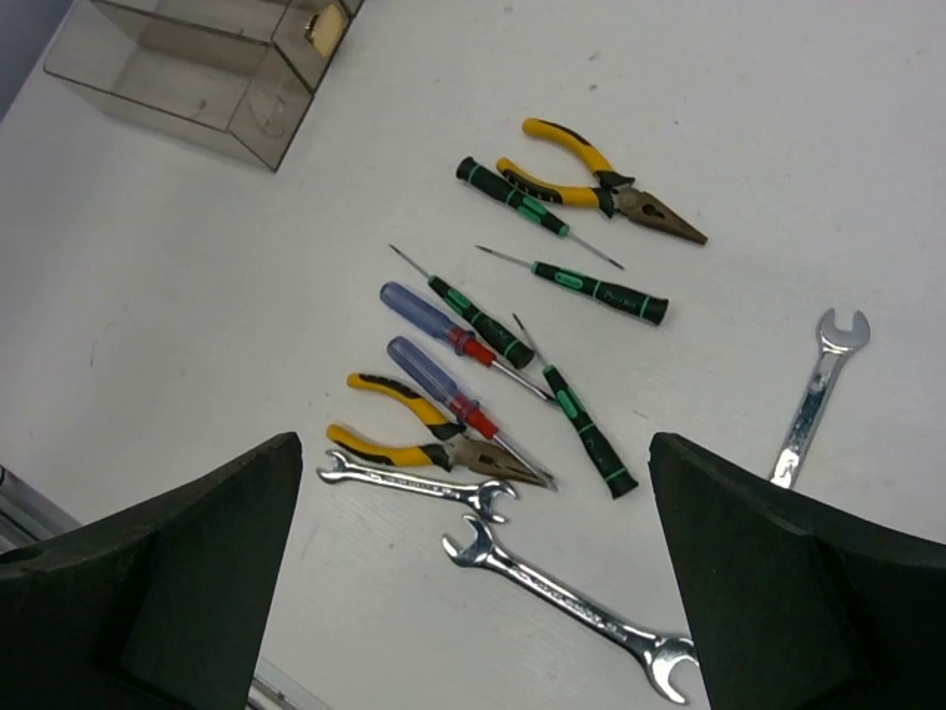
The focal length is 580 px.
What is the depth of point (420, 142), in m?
0.469
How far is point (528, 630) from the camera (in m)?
0.371
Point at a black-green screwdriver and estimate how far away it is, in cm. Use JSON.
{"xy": [602, 454], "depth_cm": 37.2}
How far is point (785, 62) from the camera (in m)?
0.414
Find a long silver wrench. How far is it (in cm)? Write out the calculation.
Location: (478, 496)
Opposite edges: (333, 462), (495, 500)
Apparent span = √((495 - 333)² + (500 - 462)²) = 166 px
Real span ≈ 12.2 cm
Depth = focal length · real span / apparent span = 580 · 12.2 / 166 = 42.6 cm
